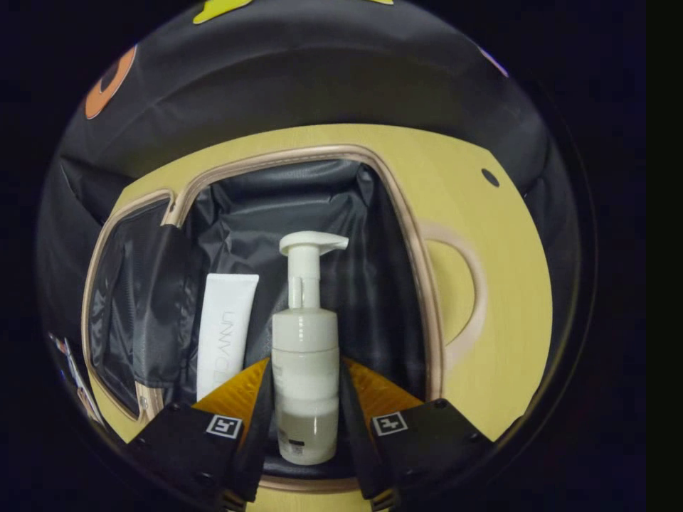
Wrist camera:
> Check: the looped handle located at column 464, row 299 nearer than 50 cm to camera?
yes
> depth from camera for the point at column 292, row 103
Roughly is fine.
I'd say 40 cm.
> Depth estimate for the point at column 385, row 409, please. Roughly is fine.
The point at column 385, row 409 sits about 8 cm away.
